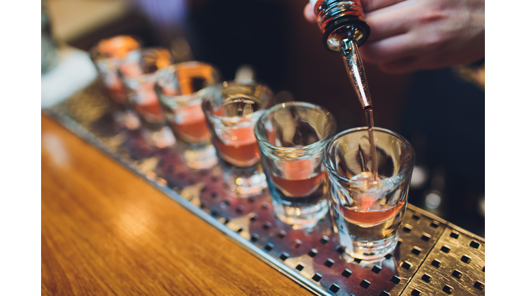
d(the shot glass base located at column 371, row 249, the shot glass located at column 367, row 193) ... 4.3 centimetres
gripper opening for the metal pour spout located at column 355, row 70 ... 0.9 centimetres
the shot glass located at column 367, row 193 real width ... 4.3 centimetres
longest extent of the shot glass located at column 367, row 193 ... 7.1 centimetres
